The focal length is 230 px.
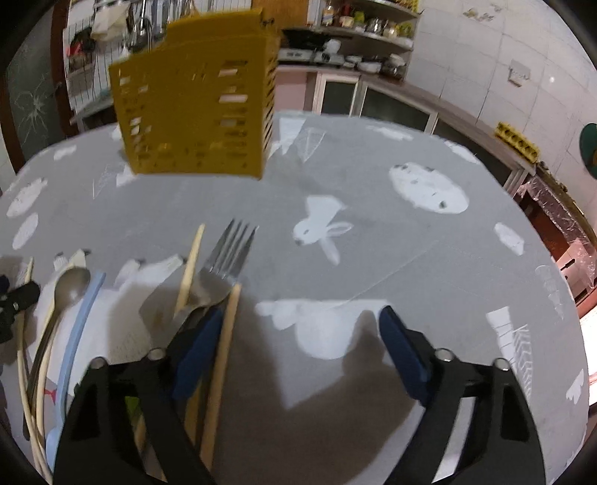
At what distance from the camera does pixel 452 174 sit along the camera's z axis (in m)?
0.266

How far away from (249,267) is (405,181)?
18.6cm

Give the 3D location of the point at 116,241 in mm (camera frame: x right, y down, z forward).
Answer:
(-141, -2, 137)

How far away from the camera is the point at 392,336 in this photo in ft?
0.305

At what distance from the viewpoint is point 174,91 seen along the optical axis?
0.444 feet

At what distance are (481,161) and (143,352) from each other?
1.255 meters

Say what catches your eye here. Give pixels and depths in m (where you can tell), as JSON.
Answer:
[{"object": "fork", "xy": [223, 269], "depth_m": 0.135}, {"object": "shelf", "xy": [373, 35]}, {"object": "chopstick", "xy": [223, 354], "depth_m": 0.101}]

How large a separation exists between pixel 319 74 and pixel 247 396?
1.324 meters

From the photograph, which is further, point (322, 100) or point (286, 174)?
point (322, 100)

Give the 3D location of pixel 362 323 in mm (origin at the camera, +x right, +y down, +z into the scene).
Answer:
(36, 45, 123)

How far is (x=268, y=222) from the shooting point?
0.541ft

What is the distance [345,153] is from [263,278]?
180 millimetres

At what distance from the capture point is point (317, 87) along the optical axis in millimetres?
1031

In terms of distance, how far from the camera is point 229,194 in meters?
0.182

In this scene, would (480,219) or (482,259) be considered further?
(480,219)

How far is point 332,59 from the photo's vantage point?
0.982 m

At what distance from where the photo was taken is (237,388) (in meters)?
0.093

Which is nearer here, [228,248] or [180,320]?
[180,320]
